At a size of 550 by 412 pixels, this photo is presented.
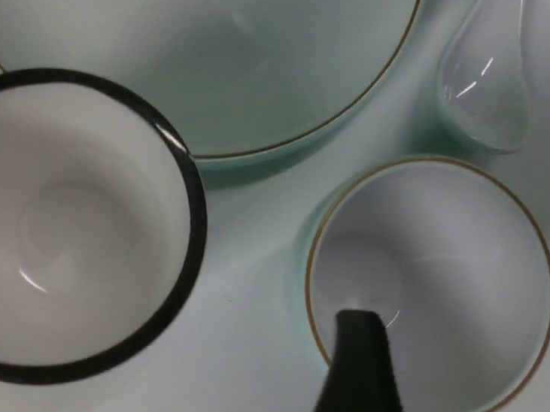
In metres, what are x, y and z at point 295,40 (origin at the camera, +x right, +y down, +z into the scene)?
(0.007, -0.060, 0.247)

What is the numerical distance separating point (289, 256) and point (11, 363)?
0.114 metres

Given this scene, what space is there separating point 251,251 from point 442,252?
7.0cm

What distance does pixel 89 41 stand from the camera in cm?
23.5

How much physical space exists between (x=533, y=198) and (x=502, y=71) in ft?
0.171

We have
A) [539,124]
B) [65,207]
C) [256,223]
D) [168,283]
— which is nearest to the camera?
[168,283]

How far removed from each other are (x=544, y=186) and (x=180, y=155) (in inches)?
6.63

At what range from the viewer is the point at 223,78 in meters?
0.245

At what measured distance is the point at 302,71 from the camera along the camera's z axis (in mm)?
243

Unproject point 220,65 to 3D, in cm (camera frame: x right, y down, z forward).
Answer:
(-2.0, -5.1, 24.6)

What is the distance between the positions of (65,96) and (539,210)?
0.191 metres

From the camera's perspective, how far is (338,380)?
3.70 inches

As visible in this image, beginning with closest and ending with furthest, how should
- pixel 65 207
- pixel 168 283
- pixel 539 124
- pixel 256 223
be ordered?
pixel 168 283
pixel 65 207
pixel 256 223
pixel 539 124

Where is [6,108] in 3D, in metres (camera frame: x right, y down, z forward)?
(-0.064, -0.023, 0.161)

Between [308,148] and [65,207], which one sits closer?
[65,207]

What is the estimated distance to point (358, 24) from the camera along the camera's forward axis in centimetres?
24.8

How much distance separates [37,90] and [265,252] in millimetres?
109

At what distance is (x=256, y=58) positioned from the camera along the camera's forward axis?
24.7 cm

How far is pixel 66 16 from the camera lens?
23.4cm

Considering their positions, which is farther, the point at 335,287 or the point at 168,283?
the point at 335,287

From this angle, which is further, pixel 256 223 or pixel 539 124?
pixel 539 124

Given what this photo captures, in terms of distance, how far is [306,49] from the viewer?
24.5 cm

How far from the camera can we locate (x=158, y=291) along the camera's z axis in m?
0.168
